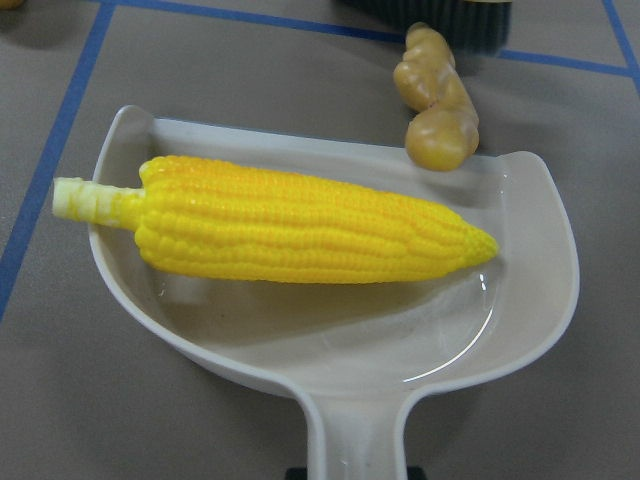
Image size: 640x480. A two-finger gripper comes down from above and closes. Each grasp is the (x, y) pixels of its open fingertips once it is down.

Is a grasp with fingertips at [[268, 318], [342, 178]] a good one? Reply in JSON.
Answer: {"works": true}

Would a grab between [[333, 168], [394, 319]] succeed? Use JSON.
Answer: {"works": true}

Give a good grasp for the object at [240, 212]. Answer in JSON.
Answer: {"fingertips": [[304, 164], [312, 327]]}

